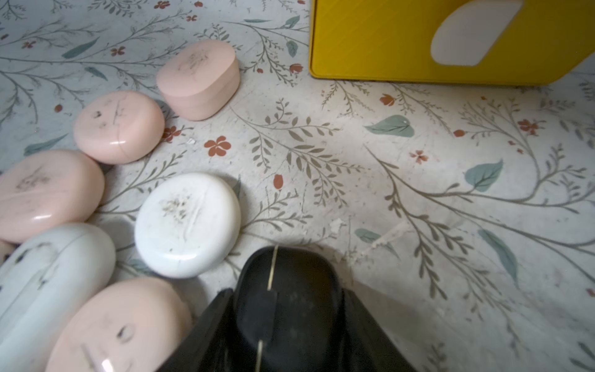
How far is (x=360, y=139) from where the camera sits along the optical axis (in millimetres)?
144

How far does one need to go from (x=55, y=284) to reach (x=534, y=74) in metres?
0.292

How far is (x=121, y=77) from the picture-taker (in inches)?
6.85

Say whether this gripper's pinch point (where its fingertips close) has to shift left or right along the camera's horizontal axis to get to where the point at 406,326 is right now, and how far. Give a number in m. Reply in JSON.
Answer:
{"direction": "right", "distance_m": 0.054}

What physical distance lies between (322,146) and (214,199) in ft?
0.253

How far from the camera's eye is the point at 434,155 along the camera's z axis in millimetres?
138

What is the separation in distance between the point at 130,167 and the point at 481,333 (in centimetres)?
20.6

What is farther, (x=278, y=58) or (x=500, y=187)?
(x=278, y=58)

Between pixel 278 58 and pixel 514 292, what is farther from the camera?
pixel 278 58

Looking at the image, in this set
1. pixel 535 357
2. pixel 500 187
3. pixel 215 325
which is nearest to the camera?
pixel 215 325

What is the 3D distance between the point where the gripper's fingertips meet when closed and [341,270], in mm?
30

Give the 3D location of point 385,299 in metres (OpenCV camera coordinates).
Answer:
(0.047, 0.053, 0.101)

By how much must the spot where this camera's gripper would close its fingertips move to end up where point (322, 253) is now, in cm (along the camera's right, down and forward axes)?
(1.8, -1.5, 1.5)

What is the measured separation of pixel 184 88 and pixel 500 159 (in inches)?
8.16

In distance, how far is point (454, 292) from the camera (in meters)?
0.102

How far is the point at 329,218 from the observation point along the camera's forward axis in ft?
0.391

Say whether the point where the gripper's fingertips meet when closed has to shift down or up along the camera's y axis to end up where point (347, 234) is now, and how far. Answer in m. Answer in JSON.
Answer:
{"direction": "up", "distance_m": 0.024}

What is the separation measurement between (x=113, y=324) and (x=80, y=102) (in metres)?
0.165

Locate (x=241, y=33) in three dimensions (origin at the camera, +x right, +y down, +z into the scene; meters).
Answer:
(-0.045, -0.135, 0.203)

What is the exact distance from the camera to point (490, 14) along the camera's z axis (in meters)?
0.117

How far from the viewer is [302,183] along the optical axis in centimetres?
12.9

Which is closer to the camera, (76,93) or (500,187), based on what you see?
(500,187)

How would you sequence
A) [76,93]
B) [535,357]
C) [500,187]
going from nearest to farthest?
[535,357] → [500,187] → [76,93]

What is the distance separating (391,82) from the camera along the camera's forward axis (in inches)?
6.60

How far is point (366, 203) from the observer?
123mm

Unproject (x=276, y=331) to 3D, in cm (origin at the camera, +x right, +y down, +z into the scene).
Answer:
(-0.4, 4.7, 7.0)

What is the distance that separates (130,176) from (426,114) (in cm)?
20.7
